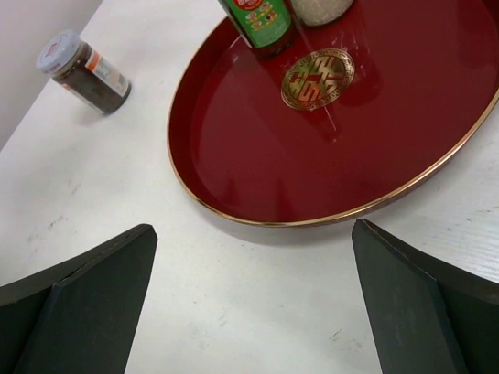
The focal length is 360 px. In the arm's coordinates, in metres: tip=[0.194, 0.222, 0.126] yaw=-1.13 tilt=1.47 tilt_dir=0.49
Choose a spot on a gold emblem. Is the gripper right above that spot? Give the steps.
Gold emblem: pixel (321, 75)
Where the gripper would land: (341, 296)
Error right in the picture ≈ 0.012 m (as if seen from straight overhead; perspective puts the point's pixel left of the landing spot)
Error up in the picture ≈ 0.191 m
Picture right, in the arm's axes = (cos(yaw), sin(yaw)) = (cos(-1.13), sin(-1.13)) = (0.427, -0.904)
Picture up, in the arm's axes = (-sin(yaw), cos(yaw)) = (0.904, 0.427)
Move = error right × picture right + error up × picture up = 0.012 × (0.427, -0.904) + 0.191 × (0.904, 0.427) = (0.178, 0.071) m
New position = tip + move = (0.194, 0.222) + (0.178, 0.071) = (0.372, 0.293) m
Distance to move = √(0.178² + 0.071²) = 0.192 m
Lined up (within 0.02 m)? 0.192 ≥ 0.02, so no
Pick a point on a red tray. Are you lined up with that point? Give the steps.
Red tray: pixel (270, 152)
Where the gripper would land: (341, 296)
Error right in the picture ≈ -0.043 m
Error up in the picture ≈ 0.127 m
Picture right, in the arm's axes = (cos(yaw), sin(yaw)) = (cos(-1.13), sin(-1.13)) = (0.427, -0.904)
Picture up, in the arm's axes = (-sin(yaw), cos(yaw)) = (0.904, 0.427)
Move = error right × picture right + error up × picture up = -0.043 × (0.427, -0.904) + 0.127 × (0.904, 0.427) = (0.096, 0.093) m
New position = tip + move = (0.194, 0.222) + (0.096, 0.093) = (0.290, 0.315) m
Distance to move = √(0.096² + 0.093²) = 0.134 m
Lined up (within 0.02 m)? 0.134 ≥ 0.02, so no
